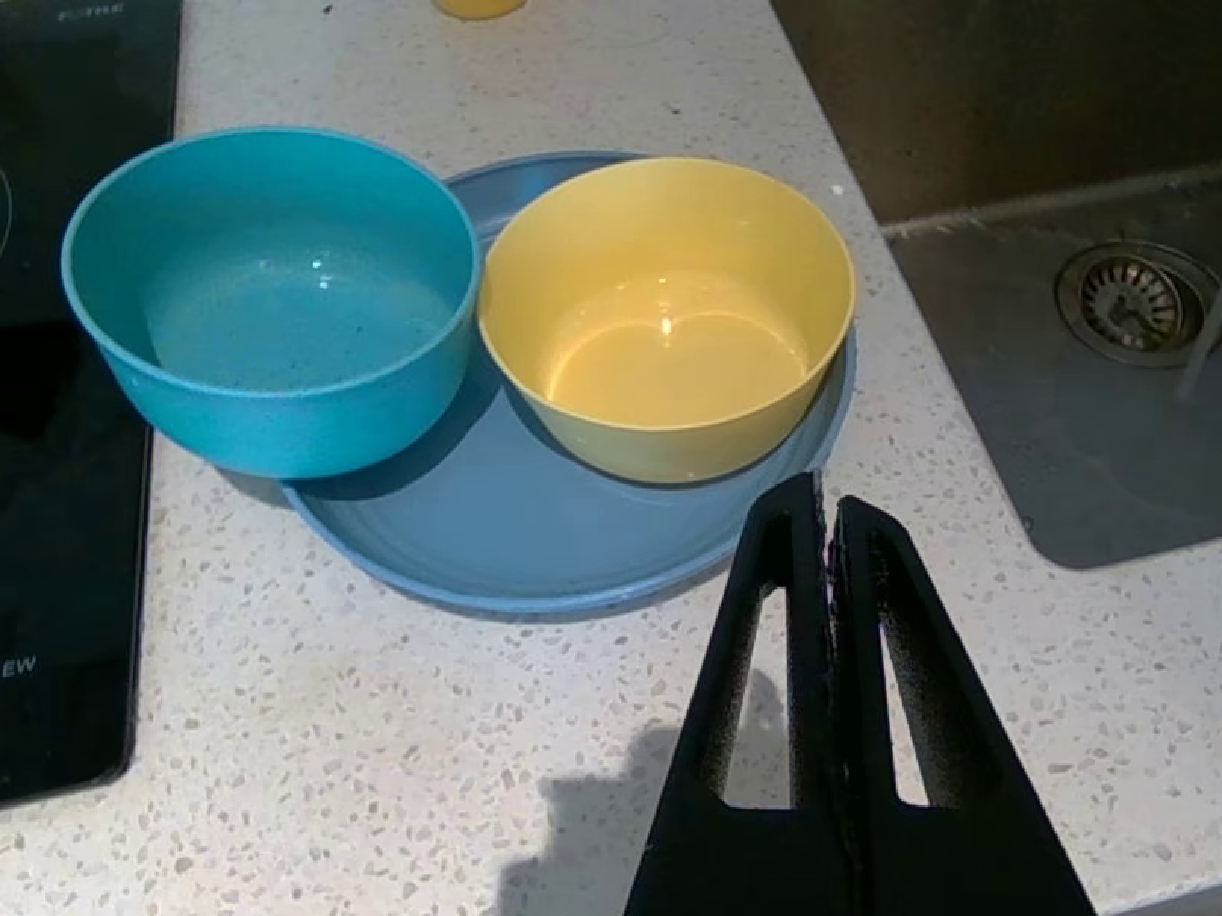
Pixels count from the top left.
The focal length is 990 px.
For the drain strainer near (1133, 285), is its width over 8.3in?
No.
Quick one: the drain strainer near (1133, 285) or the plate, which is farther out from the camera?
drain strainer
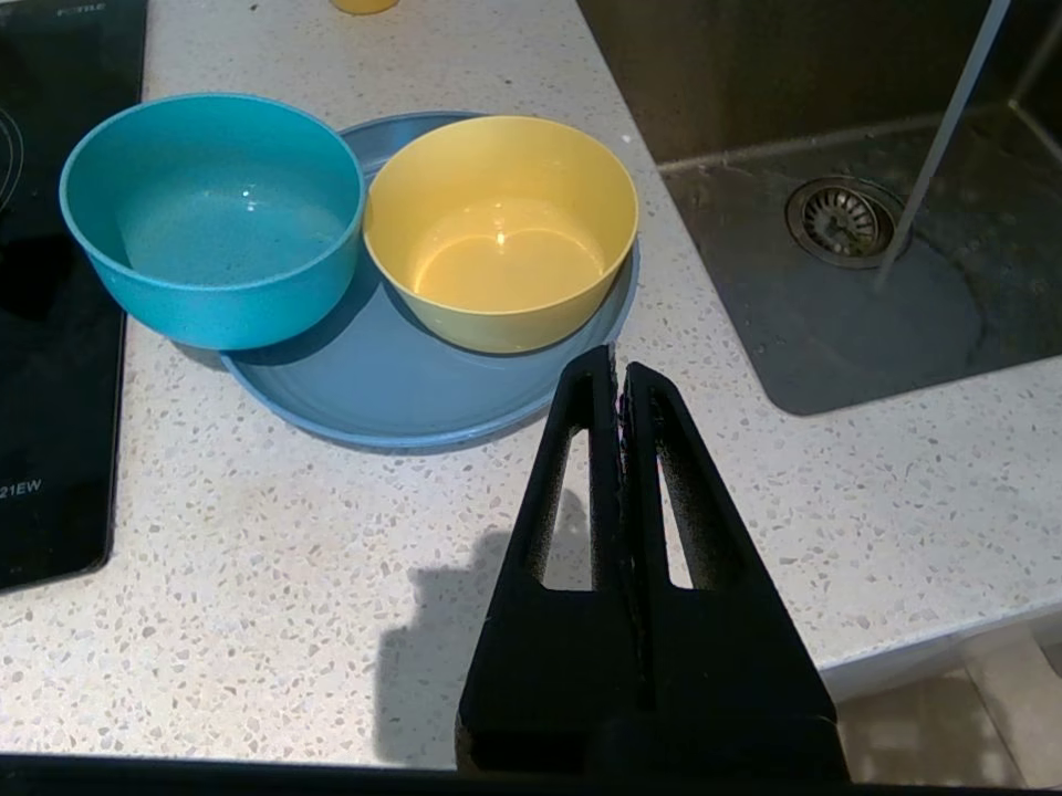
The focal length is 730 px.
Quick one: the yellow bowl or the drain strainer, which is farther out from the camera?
drain strainer
